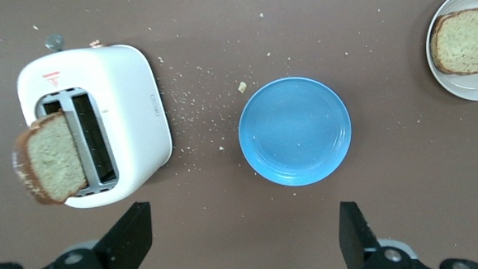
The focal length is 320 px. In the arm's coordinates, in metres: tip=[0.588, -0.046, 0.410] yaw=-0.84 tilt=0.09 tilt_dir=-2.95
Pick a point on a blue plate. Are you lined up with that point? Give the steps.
Blue plate: pixel (295, 127)
Going straight down, the gripper lands at: (272, 85)
Error right in the picture ~ 0.041 m
Error up in the picture ~ -0.080 m
Picture right, in the arm's axes = (cos(yaw), sin(yaw)) = (cos(-0.84), sin(-0.84)) = (0.667, -0.745)
Picture up, in the arm's axes = (-sin(yaw), cos(yaw)) = (0.745, 0.667)
Move = error right * picture right + error up * picture up = 0.041 * (0.667, -0.745) + (-0.080) * (0.745, 0.667) = (-0.032, -0.084) m
New position = tip + move = (0.588, -0.046) + (-0.032, -0.084) = (0.556, -0.130) m
Length of the move = sqrt((-0.032)**2 + (-0.084)**2) = 0.090 m
Lined up (within 0.02 m)? 0.090 >= 0.02, so no
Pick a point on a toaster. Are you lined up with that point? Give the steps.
Toaster: pixel (103, 87)
Going straight down, the gripper lands at: (272, 85)
Error right in the picture ~ -0.218 m
Error up in the picture ~ 0.023 m
Picture right, in the arm's axes = (cos(yaw), sin(yaw)) = (cos(-0.84), sin(-0.84)) = (0.667, -0.745)
Picture up, in the arm's axes = (-sin(yaw), cos(yaw)) = (0.745, 0.667)
Move = error right * picture right + error up * picture up = -0.218 * (0.667, -0.745) + 0.023 * (0.745, 0.667) = (-0.128, 0.178) m
New position = tip + move = (0.588, -0.046) + (-0.128, 0.178) = (0.460, 0.132) m
Length of the move = sqrt((-0.128)**2 + 0.178**2) = 0.219 m
Lined up (within 0.02 m)? 0.219 >= 0.02, so no
